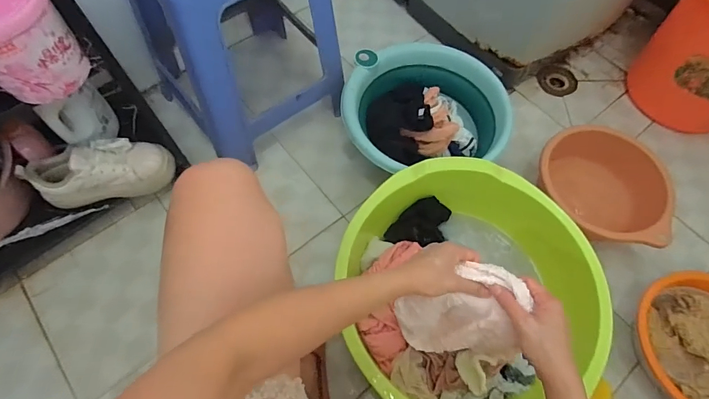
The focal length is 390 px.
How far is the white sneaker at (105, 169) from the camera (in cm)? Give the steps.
Edge pixels: (21, 179), (170, 152)
Real size across the view ≈ 29.7 cm
Size in the image = √((170 - 21)² + (179 - 152)²) = 151 px
Distance = focal length × real size / size in the image = 390 × 29.7 / 151 = 76.7 cm
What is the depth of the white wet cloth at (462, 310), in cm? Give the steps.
Edge pixels: (394, 310), (532, 310)
Real size across the view ≈ 19.0 cm
Size in the image = 532 - 394 = 138 px
Distance = focal length × real size / size in the image = 390 × 19.0 / 138 = 53.7 cm
